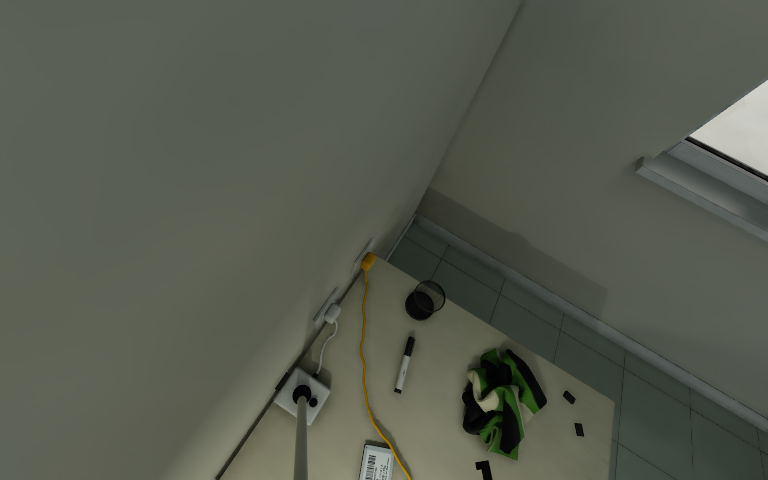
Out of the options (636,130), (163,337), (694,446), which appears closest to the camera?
(163,337)

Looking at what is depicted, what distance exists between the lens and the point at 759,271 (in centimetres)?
104.8

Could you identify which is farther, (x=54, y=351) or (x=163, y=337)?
(x=163, y=337)

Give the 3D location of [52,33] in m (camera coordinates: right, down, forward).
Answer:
(-0.078, -0.048, 0.067)

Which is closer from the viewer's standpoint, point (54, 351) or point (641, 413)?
point (54, 351)

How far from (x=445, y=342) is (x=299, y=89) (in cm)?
74.3

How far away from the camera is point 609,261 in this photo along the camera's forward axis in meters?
1.340

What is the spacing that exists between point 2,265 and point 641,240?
5.291 feet

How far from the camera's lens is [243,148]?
0.473 feet

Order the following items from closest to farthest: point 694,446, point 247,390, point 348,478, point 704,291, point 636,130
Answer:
point 247,390 → point 348,478 → point 636,130 → point 704,291 → point 694,446

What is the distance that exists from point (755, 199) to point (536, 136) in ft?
2.407

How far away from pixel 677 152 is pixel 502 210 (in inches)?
24.87

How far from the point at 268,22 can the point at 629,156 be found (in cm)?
126.2

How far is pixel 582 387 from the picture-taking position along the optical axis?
786 millimetres

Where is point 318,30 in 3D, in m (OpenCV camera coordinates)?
(-0.033, -0.107, 0.146)

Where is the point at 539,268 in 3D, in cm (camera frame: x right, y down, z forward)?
(87.0, 15.9, 160.5)

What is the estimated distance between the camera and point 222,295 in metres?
0.205

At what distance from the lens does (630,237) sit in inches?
47.30

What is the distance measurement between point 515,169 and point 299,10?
128.0cm

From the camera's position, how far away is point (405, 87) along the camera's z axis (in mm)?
318

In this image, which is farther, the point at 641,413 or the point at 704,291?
the point at 641,413

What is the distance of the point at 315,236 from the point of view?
0.319m

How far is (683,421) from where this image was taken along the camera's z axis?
1.574m
